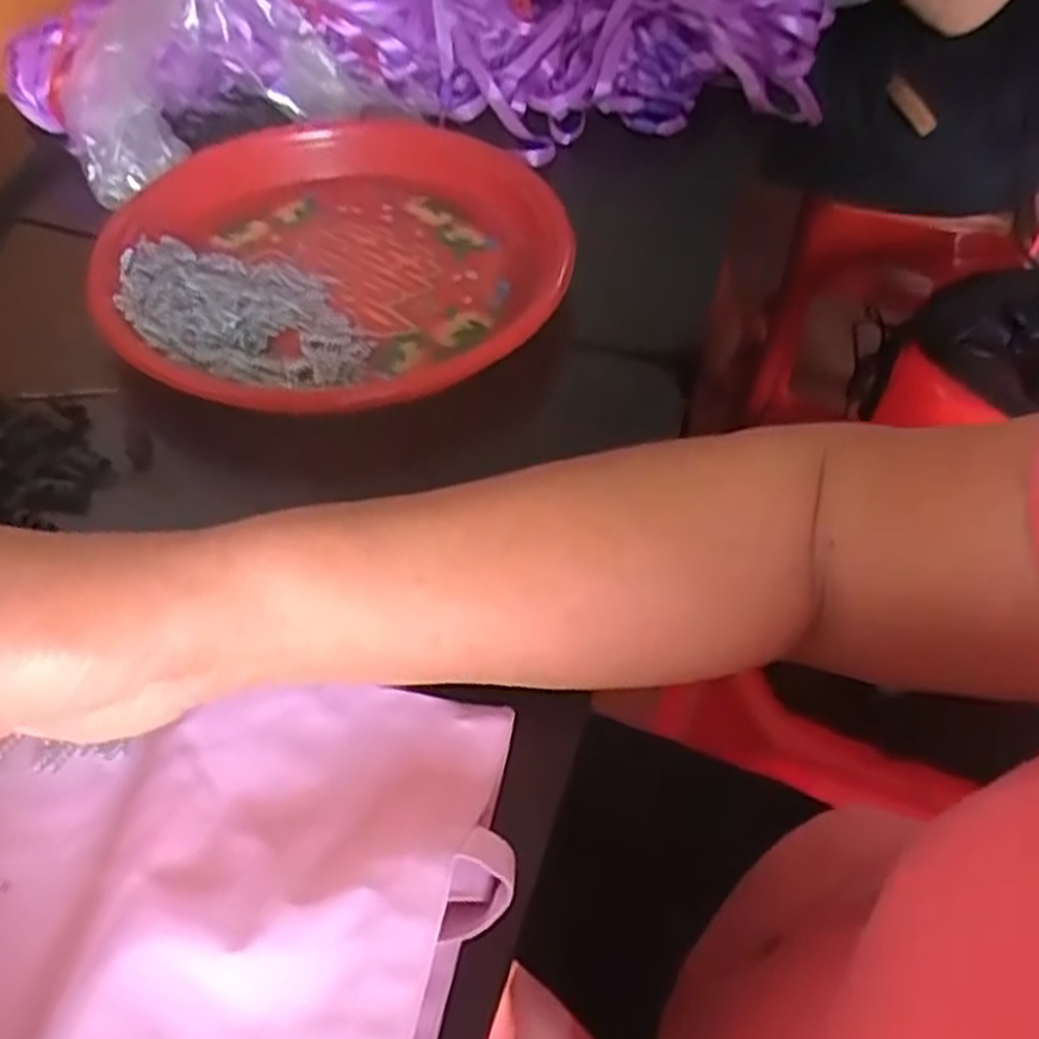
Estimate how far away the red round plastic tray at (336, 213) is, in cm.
48.9
